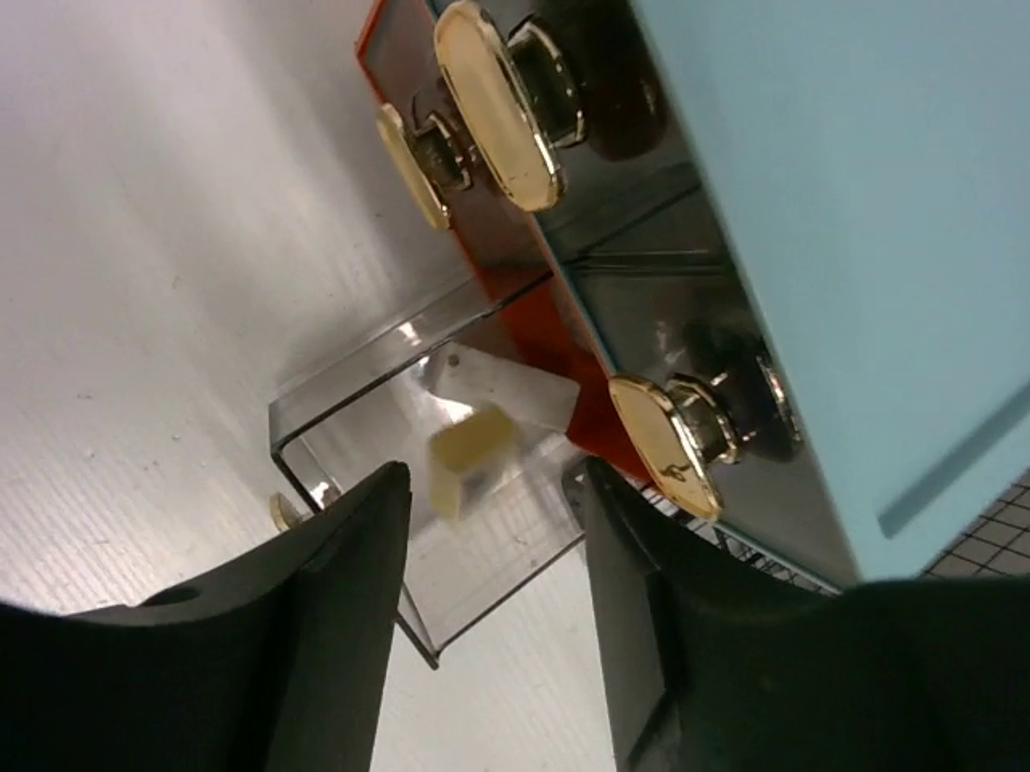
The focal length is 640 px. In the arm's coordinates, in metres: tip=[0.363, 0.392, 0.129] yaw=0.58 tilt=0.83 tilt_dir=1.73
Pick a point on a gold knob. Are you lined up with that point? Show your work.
Gold knob: pixel (427, 156)
Going straight down, the gripper lands at: (400, 412)
Gap right in the image ≈ -0.001 m
Gap up in the image ≈ 0.081 m
Image right, in the arm's axes = (cos(yaw), sin(yaw)) = (cos(0.58), sin(0.58)) = (0.836, 0.548)
Image up, in the arm's axes = (-sin(yaw), cos(yaw)) = (-0.548, 0.836)
Move = gap right × image right + gap up × image up = -0.001 × (0.836, 0.548) + 0.081 × (-0.548, 0.836) = (-0.045, 0.067) m
New position = tip + move = (0.363, 0.392) + (-0.045, 0.067) = (0.318, 0.459) m
Length of the move = √((-0.045)² + 0.067²) = 0.081 m
Lined up (within 0.02 m)? 0.081 ≥ 0.02, so no
